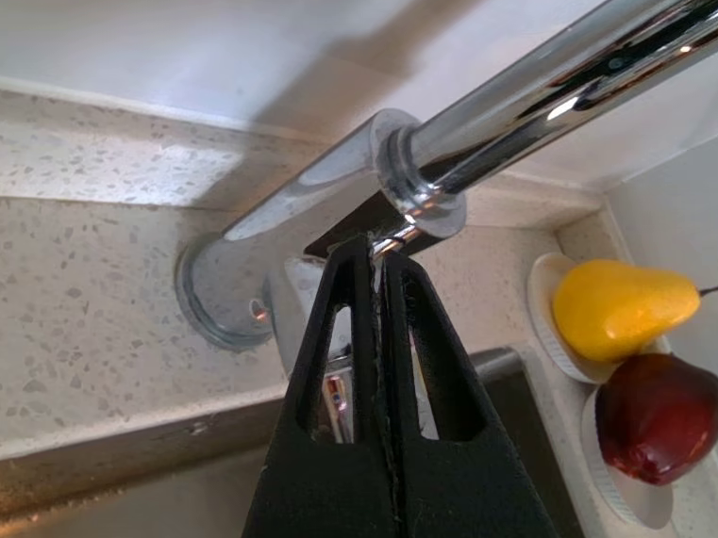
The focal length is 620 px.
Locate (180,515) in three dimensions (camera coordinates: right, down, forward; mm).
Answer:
(-123, 171, 411)

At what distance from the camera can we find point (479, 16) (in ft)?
0.726

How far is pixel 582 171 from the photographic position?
1.493 ft

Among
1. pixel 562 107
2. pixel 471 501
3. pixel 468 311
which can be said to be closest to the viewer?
pixel 471 501

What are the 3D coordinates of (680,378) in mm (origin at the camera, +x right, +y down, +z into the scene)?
(207, 71, 411)

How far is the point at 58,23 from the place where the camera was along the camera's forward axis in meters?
0.155

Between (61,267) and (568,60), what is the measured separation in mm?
168

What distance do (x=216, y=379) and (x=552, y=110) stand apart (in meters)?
0.150

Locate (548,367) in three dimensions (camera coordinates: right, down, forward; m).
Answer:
(0.130, 0.069, 0.435)

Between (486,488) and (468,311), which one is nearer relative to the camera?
(486,488)

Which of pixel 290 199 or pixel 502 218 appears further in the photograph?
pixel 502 218

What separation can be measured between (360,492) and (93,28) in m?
0.143

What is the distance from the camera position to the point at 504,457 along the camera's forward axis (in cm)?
8.7

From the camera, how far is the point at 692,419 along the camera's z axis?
1.317ft

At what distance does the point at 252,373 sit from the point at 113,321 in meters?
0.061

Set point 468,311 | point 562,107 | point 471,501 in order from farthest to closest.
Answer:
point 468,311 → point 562,107 → point 471,501

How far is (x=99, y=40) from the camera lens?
16.5cm

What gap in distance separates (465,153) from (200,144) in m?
0.097

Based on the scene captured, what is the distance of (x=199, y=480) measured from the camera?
430mm

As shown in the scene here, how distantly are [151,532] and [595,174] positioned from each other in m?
0.406

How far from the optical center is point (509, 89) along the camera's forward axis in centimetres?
16.8

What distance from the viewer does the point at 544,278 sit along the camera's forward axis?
1.521ft

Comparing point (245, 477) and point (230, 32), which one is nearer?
point (230, 32)
